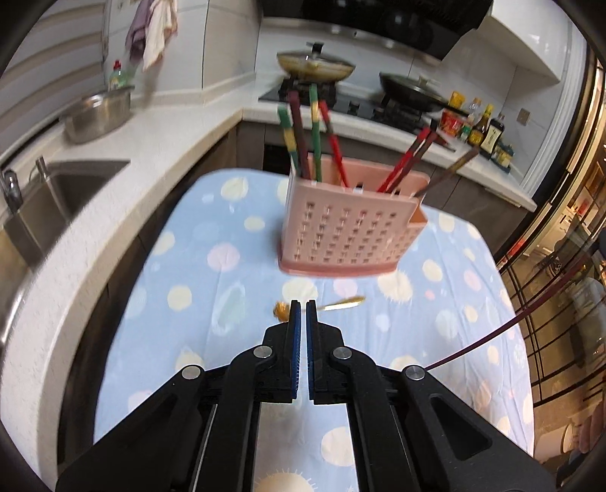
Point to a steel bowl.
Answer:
[99,115]

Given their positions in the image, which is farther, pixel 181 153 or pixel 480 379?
pixel 181 153

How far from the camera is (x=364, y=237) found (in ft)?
0.879

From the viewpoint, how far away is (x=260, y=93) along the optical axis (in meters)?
0.764

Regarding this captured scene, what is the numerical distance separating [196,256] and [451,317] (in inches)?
15.53

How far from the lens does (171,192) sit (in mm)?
367

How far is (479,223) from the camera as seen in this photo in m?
0.827

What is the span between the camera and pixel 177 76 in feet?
1.699

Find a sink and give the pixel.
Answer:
(57, 197)

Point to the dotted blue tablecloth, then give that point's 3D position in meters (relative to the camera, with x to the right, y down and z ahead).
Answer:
[212,303], at (-0.110, 0.070, 0.262)

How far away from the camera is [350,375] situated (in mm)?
66

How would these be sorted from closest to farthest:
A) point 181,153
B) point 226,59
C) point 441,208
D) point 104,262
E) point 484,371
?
1. point 104,262
2. point 484,371
3. point 181,153
4. point 226,59
5. point 441,208

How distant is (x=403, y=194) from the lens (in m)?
0.301

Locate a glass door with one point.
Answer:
[568, 246]

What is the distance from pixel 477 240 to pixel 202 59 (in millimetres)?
914

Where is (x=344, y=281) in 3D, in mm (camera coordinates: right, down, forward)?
(58, 49, 319)

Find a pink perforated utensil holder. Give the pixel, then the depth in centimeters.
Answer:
[345, 231], 25.7 centimeters

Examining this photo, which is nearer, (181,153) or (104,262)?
(104,262)

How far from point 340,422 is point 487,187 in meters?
0.927

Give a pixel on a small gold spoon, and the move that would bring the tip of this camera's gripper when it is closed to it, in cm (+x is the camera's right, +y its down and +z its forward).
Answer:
(341, 303), offset (5.0, 4.1, 16.5)

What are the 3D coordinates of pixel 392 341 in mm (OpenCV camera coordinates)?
(115, 124, 269)

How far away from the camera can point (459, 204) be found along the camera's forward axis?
0.777 m

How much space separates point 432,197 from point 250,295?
78.7 cm
